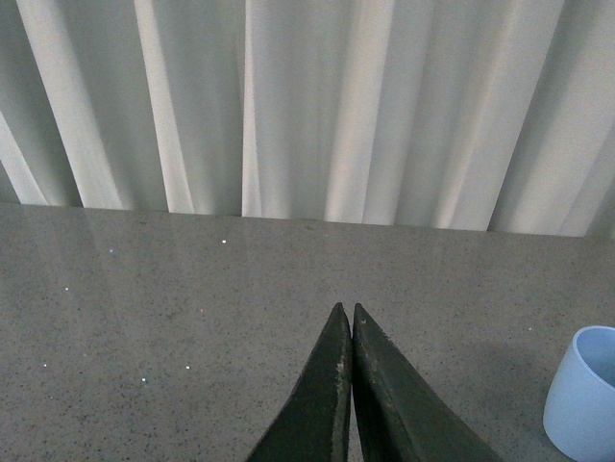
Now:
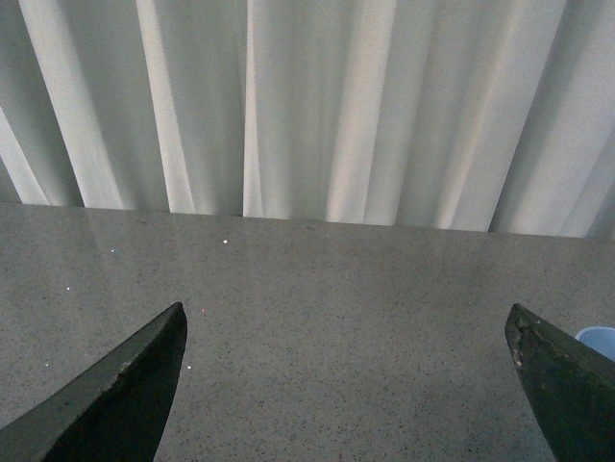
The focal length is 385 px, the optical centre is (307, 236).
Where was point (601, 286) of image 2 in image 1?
[600, 285]
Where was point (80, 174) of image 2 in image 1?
[78, 175]
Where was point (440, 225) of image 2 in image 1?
[439, 224]
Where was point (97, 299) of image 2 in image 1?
[96, 300]
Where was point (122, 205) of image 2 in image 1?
[121, 205]
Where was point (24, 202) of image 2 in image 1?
[22, 202]
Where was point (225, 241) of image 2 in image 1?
[224, 241]
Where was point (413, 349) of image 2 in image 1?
[412, 349]
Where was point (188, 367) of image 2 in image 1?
[187, 367]
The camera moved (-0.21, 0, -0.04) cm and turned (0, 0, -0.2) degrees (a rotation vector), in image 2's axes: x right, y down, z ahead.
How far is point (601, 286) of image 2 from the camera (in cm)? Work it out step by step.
In image 1: (600, 285)
Lens distortion: small
Corrected for the turn = (600, 285) rotated by (0, 0, 0.2) degrees = (600, 286)
Disparity in x = 600 - 601 = -1 px, too small to triangulate
Estimated depth ~ 55.4 cm
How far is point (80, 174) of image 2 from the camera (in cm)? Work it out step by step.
In image 1: (78, 175)
Lens distortion: small
Corrected for the turn = (78, 175) rotated by (0, 0, 0.2) degrees = (78, 174)
Disparity in x = 78 - 80 = -2 px, too small to triangulate
Estimated depth ~ 66.2 cm
